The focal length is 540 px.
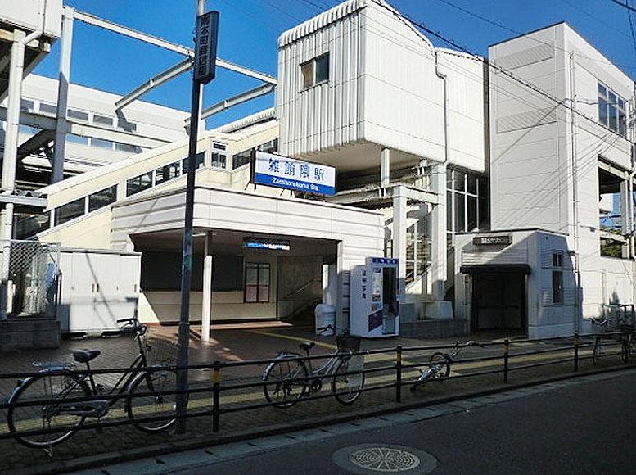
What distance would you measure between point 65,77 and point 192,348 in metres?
16.0

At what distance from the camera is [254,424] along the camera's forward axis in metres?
6.73

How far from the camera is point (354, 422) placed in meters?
7.25

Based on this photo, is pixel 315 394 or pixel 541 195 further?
pixel 541 195

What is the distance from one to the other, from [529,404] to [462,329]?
12.7 metres

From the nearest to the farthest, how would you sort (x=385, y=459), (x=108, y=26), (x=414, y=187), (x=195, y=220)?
(x=385, y=459) → (x=195, y=220) → (x=414, y=187) → (x=108, y=26)

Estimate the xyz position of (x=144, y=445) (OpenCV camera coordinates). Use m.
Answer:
(-1.86, 2.22, 5.77)

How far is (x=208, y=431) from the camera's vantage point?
20.8 feet

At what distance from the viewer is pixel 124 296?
15570 mm

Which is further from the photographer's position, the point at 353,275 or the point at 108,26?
the point at 108,26

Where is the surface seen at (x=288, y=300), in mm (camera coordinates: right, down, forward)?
(-1320, 2805, 24188)

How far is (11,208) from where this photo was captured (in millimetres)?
15125

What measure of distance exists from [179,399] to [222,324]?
14760mm

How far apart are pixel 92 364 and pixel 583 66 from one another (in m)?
23.7

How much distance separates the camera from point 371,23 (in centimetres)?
2069

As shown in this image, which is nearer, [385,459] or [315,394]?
[385,459]

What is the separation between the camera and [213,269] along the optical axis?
70.7 feet

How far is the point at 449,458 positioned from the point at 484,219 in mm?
22352

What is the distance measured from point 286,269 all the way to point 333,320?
7.34 metres

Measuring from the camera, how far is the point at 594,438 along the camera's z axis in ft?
21.6

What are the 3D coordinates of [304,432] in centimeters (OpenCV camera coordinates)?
(-17, 242, 673)

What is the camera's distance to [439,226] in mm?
22219

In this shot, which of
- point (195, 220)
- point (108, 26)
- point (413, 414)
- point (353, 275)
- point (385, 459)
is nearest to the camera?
point (385, 459)
